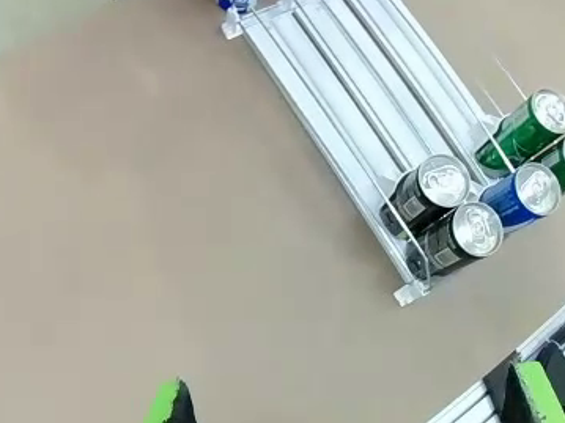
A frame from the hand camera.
Comparing the spot at (424, 110) and the spot at (101, 301), the smaller distance from the camera belongs to the spot at (101, 301).
Comparing the spot at (378, 181) and the spot at (554, 109), the smaller distance from the camera belongs to the spot at (554, 109).
The distance between the lens and the spot at (339, 301) is 58.0 cm.
Measured in 3D, the distance from the spot at (33, 360) to the spot at (101, 301) is 9.1 cm.
From the lens, the spot at (33, 360) is about 50.8 cm away.
The spot at (68, 151) lies at roughly 57.4 cm from the camera.
